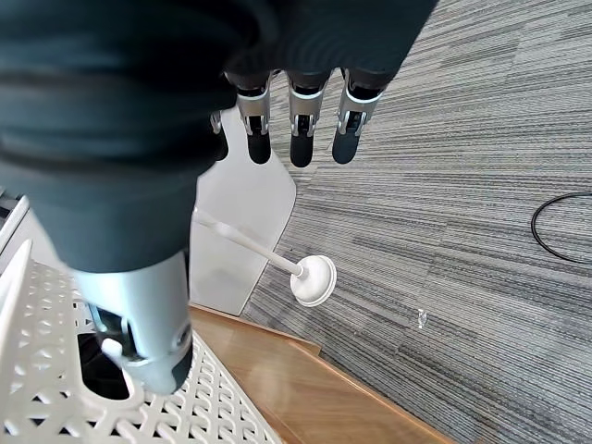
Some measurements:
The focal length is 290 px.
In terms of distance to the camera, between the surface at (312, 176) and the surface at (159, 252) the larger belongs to the surface at (312, 176).
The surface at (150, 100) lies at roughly 1.8in from the camera.
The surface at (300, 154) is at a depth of 7.3in.
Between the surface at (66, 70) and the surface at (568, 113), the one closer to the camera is the surface at (66, 70).
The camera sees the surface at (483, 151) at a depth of 25.9in.
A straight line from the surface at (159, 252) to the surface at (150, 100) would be 1.1in long.
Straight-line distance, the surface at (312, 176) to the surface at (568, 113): 26.9in.
